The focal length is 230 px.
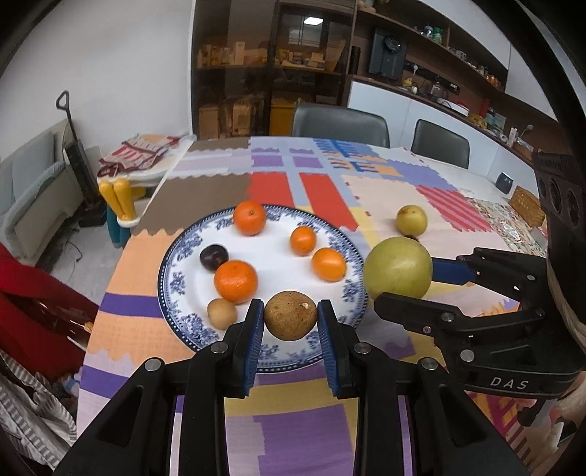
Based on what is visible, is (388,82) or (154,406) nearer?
(154,406)

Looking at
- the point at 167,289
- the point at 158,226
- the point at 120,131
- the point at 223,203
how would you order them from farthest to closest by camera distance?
the point at 120,131
the point at 223,203
the point at 158,226
the point at 167,289

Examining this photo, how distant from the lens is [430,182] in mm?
501

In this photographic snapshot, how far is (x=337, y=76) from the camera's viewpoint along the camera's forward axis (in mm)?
987

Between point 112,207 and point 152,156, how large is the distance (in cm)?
35.4

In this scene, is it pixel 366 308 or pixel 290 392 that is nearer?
pixel 290 392

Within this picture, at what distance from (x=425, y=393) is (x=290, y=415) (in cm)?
12.6

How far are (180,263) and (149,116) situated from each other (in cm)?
156.8

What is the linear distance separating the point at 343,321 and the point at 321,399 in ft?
0.23

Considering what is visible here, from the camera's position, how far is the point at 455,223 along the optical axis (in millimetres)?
365

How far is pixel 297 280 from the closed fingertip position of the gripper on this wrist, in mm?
100

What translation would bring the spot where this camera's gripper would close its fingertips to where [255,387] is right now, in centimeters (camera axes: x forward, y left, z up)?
(2.1, 2.7, -7.4)

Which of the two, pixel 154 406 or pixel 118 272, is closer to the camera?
pixel 154 406

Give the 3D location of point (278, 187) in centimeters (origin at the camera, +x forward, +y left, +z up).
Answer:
(37.2, 2.0, 10.4)

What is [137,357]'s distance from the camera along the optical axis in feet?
0.48

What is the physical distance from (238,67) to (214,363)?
4.321ft

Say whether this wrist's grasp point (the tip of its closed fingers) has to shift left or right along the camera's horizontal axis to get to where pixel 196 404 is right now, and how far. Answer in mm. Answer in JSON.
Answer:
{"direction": "left", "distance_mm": 27}

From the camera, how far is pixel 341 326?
0.306 feet

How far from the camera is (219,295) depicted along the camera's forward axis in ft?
0.62

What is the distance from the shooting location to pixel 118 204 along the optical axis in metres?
0.91

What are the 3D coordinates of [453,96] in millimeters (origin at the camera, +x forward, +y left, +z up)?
(1213, -1405, 1319)

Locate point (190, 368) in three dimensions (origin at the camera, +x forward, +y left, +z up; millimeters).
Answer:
(63, 34, -40)

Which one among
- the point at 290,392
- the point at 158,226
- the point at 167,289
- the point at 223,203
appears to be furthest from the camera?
the point at 223,203

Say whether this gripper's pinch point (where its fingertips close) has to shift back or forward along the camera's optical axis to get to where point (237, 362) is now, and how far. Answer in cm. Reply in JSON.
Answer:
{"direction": "back", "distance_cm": 6.0}

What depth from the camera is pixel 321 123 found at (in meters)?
0.64

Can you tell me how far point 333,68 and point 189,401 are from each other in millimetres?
1373

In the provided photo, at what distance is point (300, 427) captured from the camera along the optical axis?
0.13m
